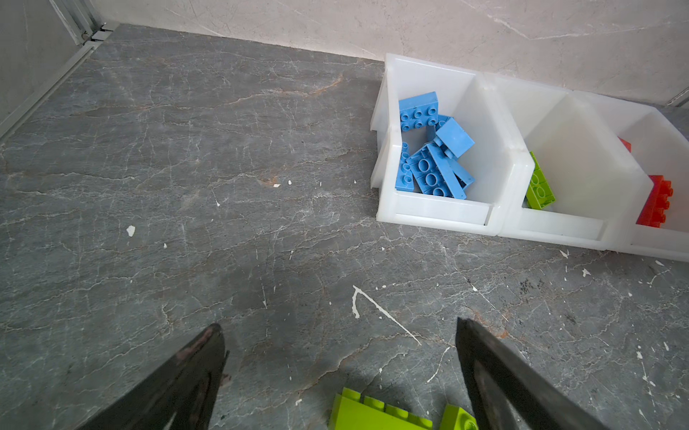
[INFO] fingertip offset to the blue brick at 417,108: right 91 millimeters, up 53 millimeters, forward 243 millimeters
[INFO] the lime green brick at 539,194 lateral position vs fingertips: right 232 millimeters
[INFO] tool tip to the lime green brick at 539,194 along axis: 193 millimeters
